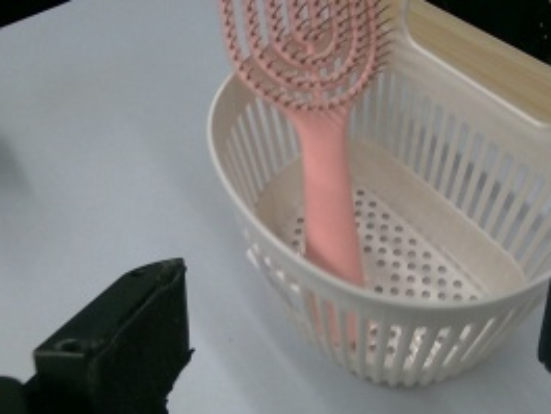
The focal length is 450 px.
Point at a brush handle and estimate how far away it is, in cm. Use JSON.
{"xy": [321, 127], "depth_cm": 19.6}
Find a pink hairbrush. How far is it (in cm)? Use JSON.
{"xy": [306, 46], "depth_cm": 19.7}
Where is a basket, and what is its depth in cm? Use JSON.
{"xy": [483, 200], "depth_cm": 22.2}
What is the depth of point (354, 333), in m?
0.183
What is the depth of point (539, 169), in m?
0.181
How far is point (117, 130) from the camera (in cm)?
34.1
